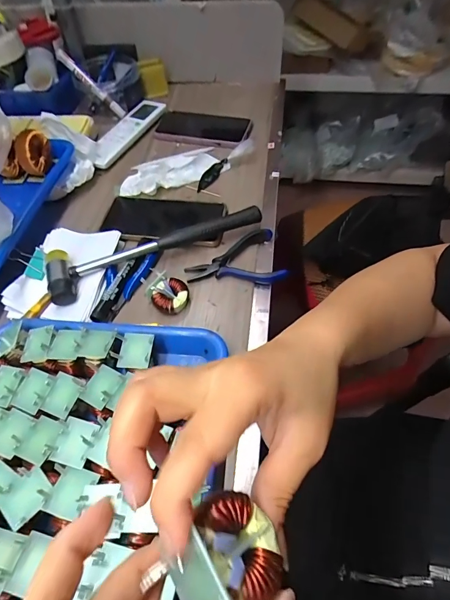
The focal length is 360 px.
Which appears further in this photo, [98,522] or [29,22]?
[29,22]

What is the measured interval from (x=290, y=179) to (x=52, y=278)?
4.115 ft

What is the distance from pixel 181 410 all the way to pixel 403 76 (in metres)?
1.406

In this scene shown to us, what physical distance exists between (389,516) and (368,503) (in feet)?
0.073

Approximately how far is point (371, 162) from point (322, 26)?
487 mm

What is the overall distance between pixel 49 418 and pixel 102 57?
0.659 meters

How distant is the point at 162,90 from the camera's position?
0.700 m

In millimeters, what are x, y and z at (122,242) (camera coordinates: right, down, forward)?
(-135, -76, 480)

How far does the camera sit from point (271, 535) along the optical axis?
153mm

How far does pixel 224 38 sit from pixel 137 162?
347 millimetres

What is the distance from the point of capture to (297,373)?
175mm

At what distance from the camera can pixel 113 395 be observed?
0.320m

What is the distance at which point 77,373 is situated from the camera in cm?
35.5

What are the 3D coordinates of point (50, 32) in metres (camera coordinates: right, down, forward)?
(-0.315, -0.485, 0.659)

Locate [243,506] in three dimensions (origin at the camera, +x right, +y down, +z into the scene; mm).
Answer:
(8, 89, 157)

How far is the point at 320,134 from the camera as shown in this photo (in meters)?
1.431

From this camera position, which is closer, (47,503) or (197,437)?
(197,437)

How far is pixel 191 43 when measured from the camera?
74.7cm

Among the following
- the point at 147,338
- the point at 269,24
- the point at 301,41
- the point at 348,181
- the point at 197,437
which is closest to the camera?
the point at 197,437

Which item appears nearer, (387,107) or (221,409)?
(221,409)

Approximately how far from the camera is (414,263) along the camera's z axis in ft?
1.041

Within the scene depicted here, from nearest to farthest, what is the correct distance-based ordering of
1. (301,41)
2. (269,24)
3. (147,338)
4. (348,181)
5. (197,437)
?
(197,437) < (147,338) < (269,24) < (301,41) < (348,181)

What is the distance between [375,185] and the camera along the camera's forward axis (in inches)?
58.67
